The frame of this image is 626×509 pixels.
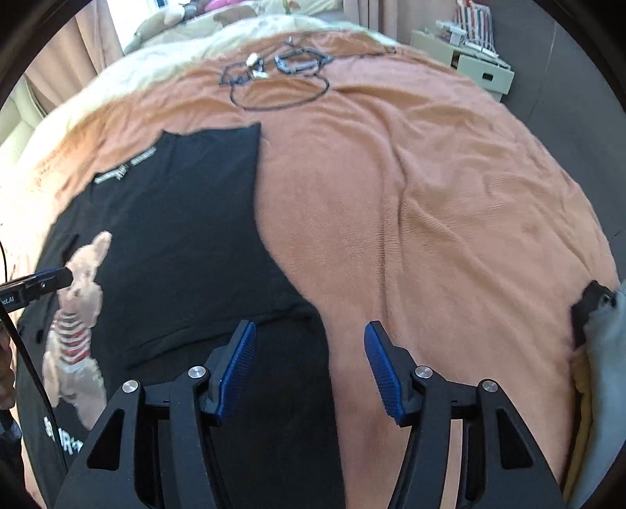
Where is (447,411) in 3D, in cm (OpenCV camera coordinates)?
(4.1, 4.5, 5.5)

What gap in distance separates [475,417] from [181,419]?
0.094m

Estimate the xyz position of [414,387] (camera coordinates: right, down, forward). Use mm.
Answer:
(37, 44, 72)

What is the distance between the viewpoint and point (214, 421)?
0.063 m

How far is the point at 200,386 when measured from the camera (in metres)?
0.070

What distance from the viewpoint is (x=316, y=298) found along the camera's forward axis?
0.590ft

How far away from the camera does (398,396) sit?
6.9 centimetres

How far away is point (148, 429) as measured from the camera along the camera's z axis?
54 millimetres

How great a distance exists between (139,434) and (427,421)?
85 millimetres

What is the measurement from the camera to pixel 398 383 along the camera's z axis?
7.3 centimetres

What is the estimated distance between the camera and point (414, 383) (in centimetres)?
7.2

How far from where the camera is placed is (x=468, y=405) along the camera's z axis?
2.40 inches
